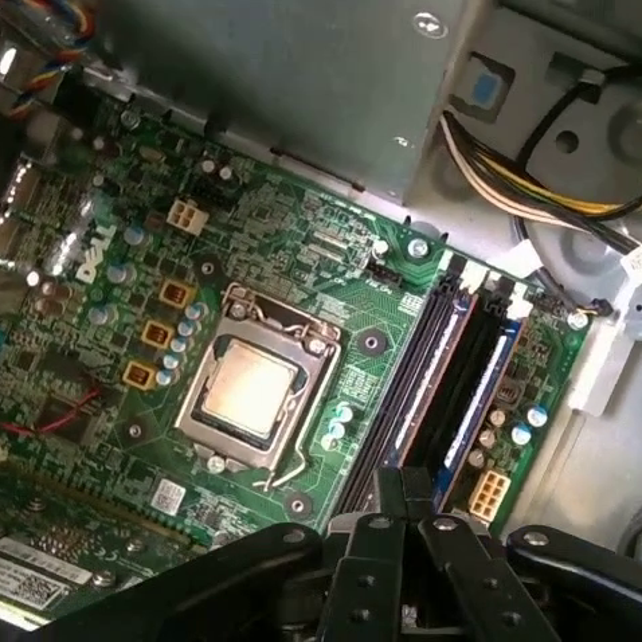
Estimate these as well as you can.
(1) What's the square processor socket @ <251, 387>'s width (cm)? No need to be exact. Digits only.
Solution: 5
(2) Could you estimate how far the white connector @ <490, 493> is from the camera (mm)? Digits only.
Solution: 210
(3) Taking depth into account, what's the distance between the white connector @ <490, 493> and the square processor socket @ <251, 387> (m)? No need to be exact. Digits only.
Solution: 0.10
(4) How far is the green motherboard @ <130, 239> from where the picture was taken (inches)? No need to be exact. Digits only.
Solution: 8
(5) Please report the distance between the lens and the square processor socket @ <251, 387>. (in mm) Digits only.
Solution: 217
